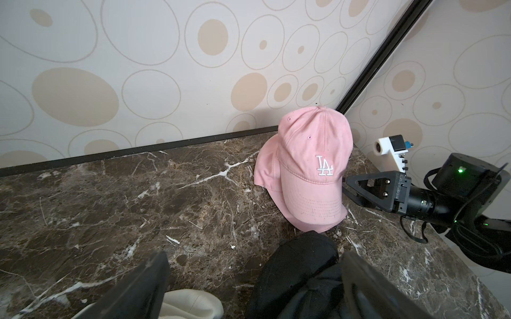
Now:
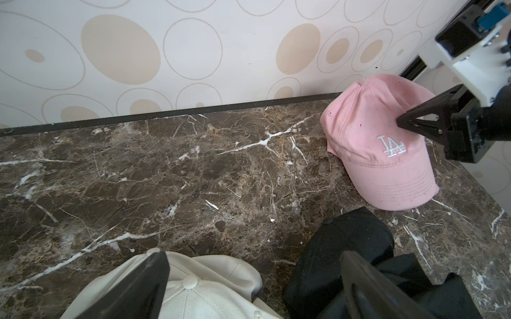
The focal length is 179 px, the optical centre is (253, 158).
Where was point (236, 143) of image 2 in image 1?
[197, 176]
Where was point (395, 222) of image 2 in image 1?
[339, 233]
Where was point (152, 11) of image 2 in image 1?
[111, 64]
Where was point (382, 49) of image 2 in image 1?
[318, 90]
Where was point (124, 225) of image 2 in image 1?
[76, 275]
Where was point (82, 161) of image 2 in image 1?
[25, 210]
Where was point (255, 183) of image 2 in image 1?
[215, 213]
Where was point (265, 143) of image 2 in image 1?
[225, 173]
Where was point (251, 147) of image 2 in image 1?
[212, 179]
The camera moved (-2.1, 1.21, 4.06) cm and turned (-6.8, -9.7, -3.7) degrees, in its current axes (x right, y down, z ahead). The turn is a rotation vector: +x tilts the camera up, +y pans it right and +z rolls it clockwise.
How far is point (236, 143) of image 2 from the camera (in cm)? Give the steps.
Same point in image 1: (197, 176)
Lens distortion: small
With the camera's turn undone = (197, 176) rotated by (6.8, 9.7, 3.7) degrees = (229, 152)
Shift in y = 152 − 143 = 9 px, too small to triangulate
Depth ≈ 36.5 cm
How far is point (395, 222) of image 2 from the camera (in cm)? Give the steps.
Same point in image 1: (339, 233)
Lens distortion: small
With the camera's turn undone = (339, 233) rotated by (6.8, 9.7, 3.7) degrees = (370, 222)
Shift in x = 370 − 395 = -25 px
Pixels from centre = 370 − 253 = 117 px
Depth = (focal length × move right − pixels from centre × move ahead) ÷ shift = (179 × (-2.1) − 117 × 4.06) ÷ (-25) = (-375.9 − 475.02) ÷ (-25) = -850.92 ÷ (-25) = 34.0 cm
